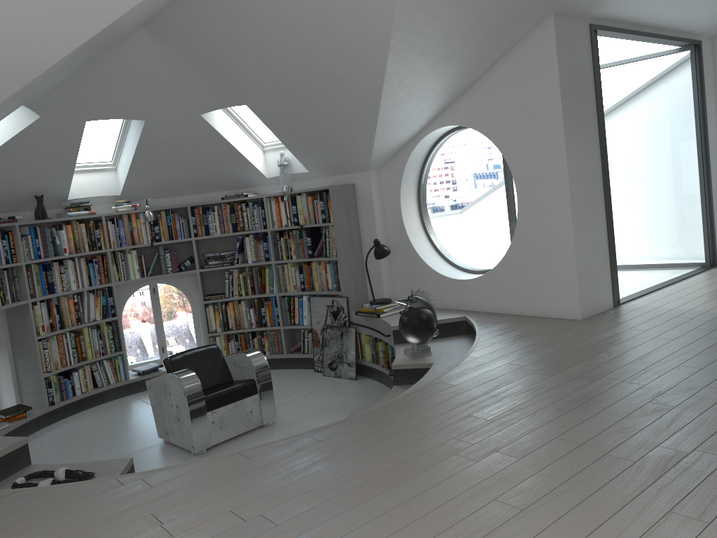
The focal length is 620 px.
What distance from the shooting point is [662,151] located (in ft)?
86.1

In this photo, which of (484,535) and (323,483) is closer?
(484,535)

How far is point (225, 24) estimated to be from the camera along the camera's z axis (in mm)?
4848

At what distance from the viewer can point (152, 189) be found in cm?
725

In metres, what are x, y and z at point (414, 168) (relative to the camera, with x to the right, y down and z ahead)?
(0.59, -0.85, 6.46)

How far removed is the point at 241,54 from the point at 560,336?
134 inches

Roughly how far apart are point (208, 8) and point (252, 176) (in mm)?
2782

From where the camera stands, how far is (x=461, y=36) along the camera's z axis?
4.67 m

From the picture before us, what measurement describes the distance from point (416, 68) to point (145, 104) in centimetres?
280

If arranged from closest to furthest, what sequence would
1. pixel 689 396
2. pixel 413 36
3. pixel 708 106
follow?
pixel 689 396 < pixel 413 36 < pixel 708 106

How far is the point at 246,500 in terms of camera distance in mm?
2611

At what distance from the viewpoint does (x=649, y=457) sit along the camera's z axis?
2.56 m

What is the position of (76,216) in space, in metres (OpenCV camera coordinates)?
(-3.01, -0.37, 6.64)

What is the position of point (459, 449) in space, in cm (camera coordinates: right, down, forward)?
(47, 92, 286)

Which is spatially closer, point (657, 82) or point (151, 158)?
point (151, 158)

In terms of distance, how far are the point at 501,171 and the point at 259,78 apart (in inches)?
1218

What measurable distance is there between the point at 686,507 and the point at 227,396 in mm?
3774

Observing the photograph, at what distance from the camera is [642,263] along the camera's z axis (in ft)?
86.9

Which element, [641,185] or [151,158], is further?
[641,185]

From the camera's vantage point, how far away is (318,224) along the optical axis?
6800mm

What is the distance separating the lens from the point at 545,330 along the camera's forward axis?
486 cm

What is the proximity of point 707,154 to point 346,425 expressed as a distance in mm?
5373

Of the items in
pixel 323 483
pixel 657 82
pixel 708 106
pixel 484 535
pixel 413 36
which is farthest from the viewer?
pixel 657 82
